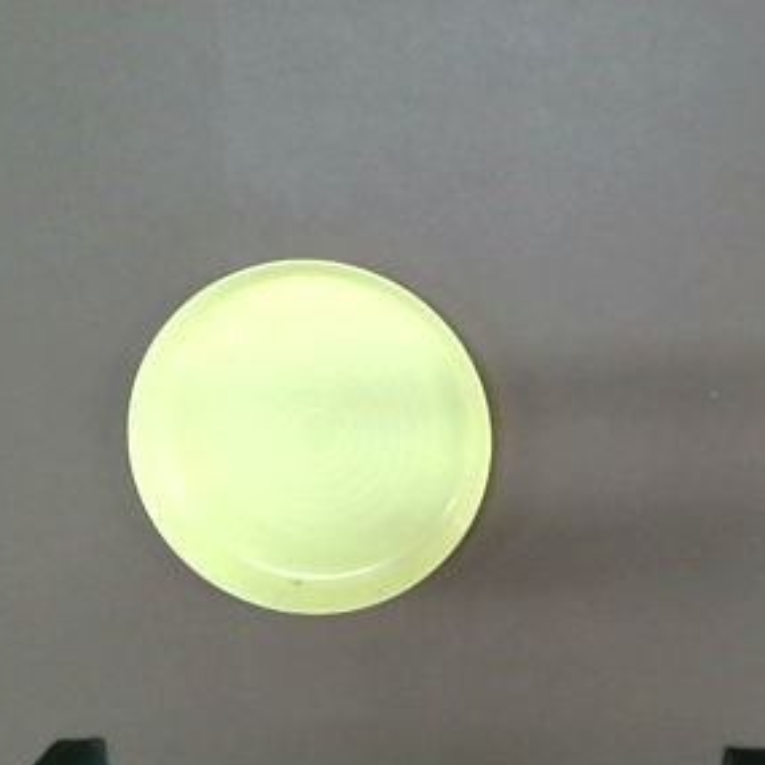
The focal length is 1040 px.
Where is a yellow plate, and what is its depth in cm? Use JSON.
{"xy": [310, 425], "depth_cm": 54.5}
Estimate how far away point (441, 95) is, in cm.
51.6
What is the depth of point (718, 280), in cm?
53.0
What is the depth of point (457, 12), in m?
0.509
